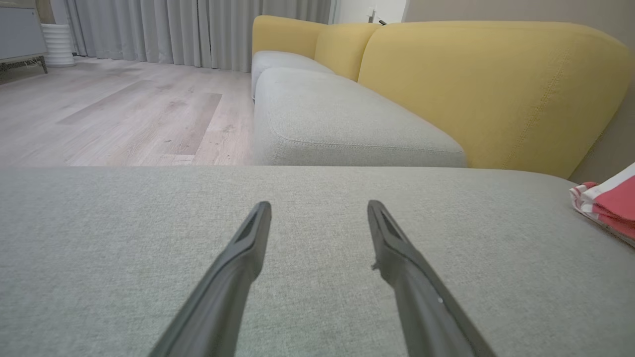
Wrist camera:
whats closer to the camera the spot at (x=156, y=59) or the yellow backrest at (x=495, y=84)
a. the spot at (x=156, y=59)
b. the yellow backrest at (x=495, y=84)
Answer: b
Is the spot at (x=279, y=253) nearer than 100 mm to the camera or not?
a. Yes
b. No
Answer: b
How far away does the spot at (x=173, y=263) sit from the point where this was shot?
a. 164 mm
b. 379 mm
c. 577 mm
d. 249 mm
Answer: a
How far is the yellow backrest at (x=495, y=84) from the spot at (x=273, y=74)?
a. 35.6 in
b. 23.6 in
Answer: a
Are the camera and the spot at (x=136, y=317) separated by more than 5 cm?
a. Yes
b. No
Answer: a
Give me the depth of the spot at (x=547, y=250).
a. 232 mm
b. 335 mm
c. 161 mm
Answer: a
